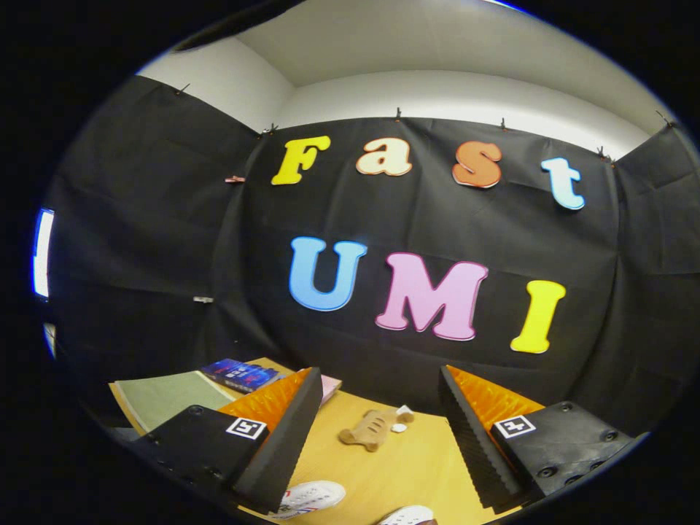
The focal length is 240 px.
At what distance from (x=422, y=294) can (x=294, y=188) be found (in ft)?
2.85

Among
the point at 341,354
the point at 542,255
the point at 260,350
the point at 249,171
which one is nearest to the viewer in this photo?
the point at 542,255

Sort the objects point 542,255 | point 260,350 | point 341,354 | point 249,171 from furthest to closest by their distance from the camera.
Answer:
point 249,171
point 260,350
point 341,354
point 542,255

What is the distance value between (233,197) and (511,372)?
174.1 cm

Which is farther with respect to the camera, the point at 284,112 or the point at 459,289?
the point at 284,112

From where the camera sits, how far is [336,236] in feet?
3.30

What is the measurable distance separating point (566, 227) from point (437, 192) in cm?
56.4

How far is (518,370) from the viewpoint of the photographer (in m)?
0.61

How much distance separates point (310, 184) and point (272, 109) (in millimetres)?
1211

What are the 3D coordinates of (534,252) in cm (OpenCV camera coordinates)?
(65.9, -5.0, 67.9)

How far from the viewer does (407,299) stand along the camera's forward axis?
2.708 ft

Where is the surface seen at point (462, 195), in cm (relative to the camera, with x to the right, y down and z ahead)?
(42.8, -30.9, 82.4)

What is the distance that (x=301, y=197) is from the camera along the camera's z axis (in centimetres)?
113.5

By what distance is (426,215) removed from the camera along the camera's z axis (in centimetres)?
86.6

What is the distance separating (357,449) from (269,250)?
1033 mm

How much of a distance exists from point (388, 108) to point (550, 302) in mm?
1472

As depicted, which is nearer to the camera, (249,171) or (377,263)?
(377,263)

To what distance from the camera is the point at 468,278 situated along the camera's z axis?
75.7 cm

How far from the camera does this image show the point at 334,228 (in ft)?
3.34

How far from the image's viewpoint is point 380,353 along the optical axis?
0.83m

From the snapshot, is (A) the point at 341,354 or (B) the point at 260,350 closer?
(A) the point at 341,354

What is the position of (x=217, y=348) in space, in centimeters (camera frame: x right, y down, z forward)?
(-78.7, 54.7, 114.6)

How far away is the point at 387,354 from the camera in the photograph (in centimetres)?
81.8
